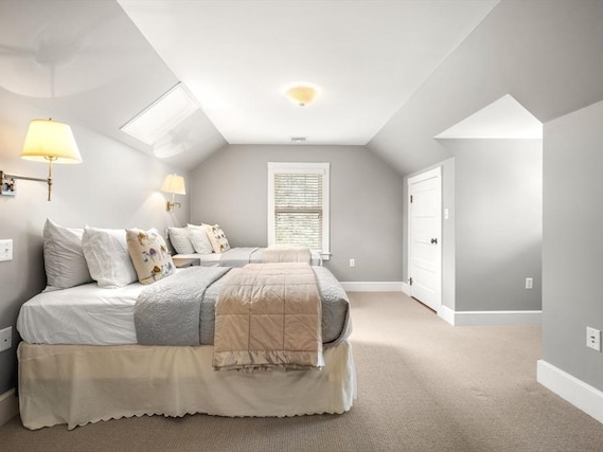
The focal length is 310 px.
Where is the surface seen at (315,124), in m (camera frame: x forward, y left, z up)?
(4.07, -0.18, 1.35)

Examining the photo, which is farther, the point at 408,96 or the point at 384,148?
the point at 384,148

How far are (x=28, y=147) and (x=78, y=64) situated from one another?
665 millimetres

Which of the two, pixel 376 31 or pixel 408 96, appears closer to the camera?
pixel 376 31

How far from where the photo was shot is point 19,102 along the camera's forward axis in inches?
73.9

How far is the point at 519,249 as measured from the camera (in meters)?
3.49

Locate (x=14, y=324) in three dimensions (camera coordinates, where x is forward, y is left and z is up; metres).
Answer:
(1.82, 1.71, -0.59)

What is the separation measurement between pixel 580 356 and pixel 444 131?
227 cm

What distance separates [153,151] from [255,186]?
1.85m

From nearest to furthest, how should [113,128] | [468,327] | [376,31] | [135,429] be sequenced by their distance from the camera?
[135,429]
[376,31]
[113,128]
[468,327]

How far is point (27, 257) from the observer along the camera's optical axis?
75.1 inches

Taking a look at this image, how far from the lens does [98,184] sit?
2.64m

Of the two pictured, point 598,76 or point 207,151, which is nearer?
point 598,76

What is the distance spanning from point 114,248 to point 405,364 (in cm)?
240

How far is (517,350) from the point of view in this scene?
2845mm

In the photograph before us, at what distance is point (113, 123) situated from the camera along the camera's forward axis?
268 centimetres

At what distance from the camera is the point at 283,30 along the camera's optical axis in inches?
82.5

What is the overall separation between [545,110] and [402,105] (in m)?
1.47

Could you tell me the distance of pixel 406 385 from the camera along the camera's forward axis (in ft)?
7.26

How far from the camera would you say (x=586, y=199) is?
76.3 inches

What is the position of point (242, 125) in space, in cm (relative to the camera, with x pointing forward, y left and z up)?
(410, 79, 134)

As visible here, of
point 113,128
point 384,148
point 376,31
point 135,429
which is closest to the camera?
point 135,429

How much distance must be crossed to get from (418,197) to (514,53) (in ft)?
8.99
